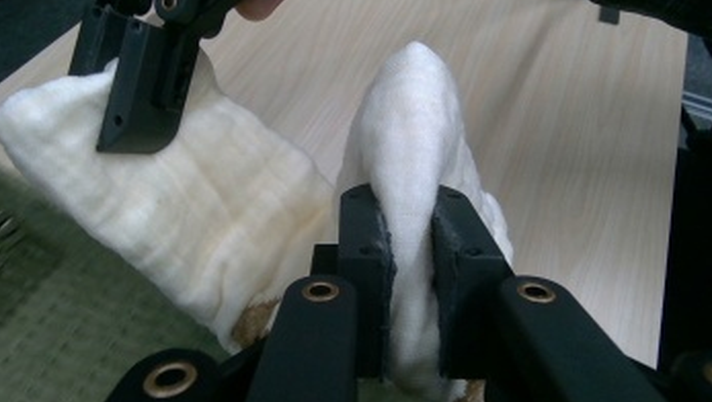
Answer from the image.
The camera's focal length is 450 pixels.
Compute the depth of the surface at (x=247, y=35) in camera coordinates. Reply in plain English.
Looking through the camera, the surface at (x=247, y=35) is about 46.7 cm away.
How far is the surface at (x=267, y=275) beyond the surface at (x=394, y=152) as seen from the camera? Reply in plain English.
The distance from the camera to the surface at (x=267, y=275) exceeds that to the surface at (x=394, y=152) by 6.1 cm.
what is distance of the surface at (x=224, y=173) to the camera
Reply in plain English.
The range from the camera to the surface at (x=224, y=173) is 16.1 cm.
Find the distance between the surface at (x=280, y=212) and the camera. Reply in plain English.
The surface at (x=280, y=212) sits 16.8 cm from the camera.
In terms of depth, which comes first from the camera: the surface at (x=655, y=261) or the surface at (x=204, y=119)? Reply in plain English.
In the depth comparison of the surface at (x=655, y=261) and the surface at (x=204, y=119), the closer one is the surface at (x=204, y=119).
